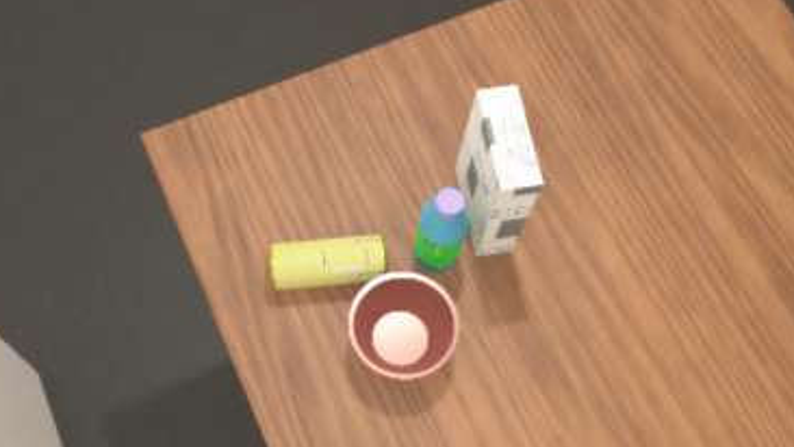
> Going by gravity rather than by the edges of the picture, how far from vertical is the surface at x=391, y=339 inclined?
90 deg
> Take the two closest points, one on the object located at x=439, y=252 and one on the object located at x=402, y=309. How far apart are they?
3.1cm
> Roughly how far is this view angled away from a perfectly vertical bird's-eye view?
23 deg
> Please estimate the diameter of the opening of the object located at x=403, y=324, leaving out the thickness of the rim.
11.2cm
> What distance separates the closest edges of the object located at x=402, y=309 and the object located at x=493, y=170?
7.7cm
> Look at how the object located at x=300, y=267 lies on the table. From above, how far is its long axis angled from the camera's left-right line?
7 deg
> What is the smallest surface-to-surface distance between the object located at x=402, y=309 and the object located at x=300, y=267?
1.5cm
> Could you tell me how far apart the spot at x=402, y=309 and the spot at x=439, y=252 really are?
8.3cm
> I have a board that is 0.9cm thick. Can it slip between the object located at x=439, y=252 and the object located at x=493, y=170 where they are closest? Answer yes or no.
Yes
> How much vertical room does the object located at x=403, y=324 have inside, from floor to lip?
5.4cm
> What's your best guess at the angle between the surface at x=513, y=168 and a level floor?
0 deg
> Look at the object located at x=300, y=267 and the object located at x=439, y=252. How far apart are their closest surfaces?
3.7cm
